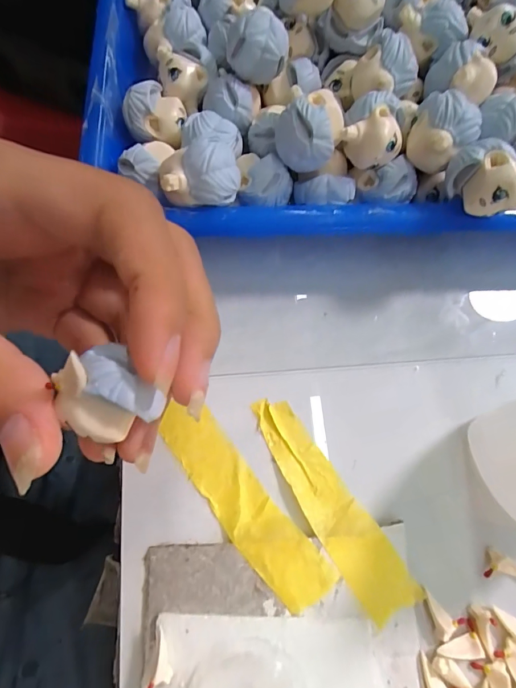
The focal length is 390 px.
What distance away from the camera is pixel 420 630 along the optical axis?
13.2 cm

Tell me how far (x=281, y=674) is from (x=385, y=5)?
25.1cm

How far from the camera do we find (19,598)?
26.5 centimetres

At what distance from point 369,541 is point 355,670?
0.04m

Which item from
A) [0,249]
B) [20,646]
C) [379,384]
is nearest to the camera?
[0,249]

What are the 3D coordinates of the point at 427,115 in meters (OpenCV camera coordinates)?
(0.061, -0.083, 0.141)

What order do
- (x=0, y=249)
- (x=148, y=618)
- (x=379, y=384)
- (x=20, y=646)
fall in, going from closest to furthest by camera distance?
(x=0, y=249)
(x=148, y=618)
(x=379, y=384)
(x=20, y=646)

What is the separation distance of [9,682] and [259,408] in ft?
0.88

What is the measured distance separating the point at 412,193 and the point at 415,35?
2.59 inches

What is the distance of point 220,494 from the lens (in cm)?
14.2

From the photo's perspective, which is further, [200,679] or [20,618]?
[20,618]

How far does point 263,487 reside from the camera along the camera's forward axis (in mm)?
143

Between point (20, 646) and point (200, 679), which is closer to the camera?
point (200, 679)

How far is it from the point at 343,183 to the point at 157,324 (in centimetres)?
10.0

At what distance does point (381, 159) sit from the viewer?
0.14 m

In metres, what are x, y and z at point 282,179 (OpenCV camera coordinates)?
(0.010, -0.063, 0.149)

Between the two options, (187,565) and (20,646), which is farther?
(20,646)

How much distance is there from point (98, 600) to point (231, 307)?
0.12 m

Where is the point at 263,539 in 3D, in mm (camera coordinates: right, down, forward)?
(2, 68, 136)

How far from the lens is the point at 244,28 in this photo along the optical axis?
143 mm

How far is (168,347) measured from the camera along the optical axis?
0.09 metres

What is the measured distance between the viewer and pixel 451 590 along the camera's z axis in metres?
0.14

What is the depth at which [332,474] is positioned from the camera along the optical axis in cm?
14.7
